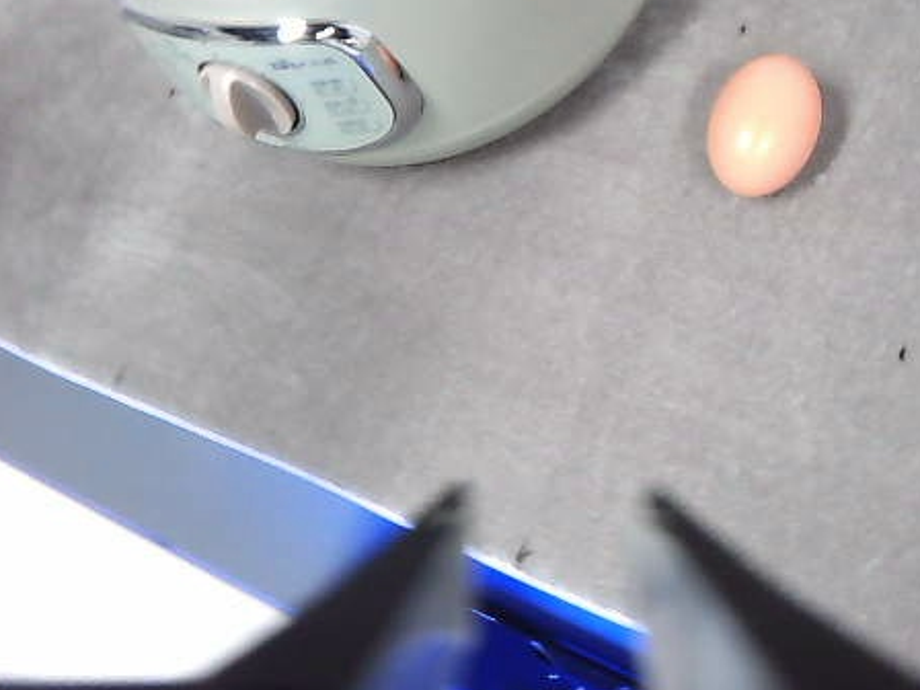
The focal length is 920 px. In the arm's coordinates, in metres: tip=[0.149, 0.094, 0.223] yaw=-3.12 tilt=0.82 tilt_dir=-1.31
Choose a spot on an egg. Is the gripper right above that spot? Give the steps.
Egg: pixel (764, 124)
Going straight down, the gripper lands at: (699, 646)
Gap right in the image ≈ 0.039 m
Gap up in the image ≈ 0.186 m
Image right, in the arm's axes = (cos(yaw), sin(yaw)) = (cos(-3.12), sin(-3.12)) = (-1.000, -0.022)
Image up, in the arm's axes = (-sin(yaw), cos(yaw)) = (0.022, -1.000)
Move = gap right * image right + gap up * image up = 0.039 * (-1.000, -0.022) + 0.186 * (0.022, -1.000) = (-0.035, -0.187) m
Goal = tip + move = (0.149, 0.094) + (-0.035, -0.187) = (0.114, -0.093) m
Length of the move = sqrt((-0.035)^2 + (-0.187)^2) = 0.190 m
Lined up (within 0.02 m)? 0.190 >= 0.02, so no
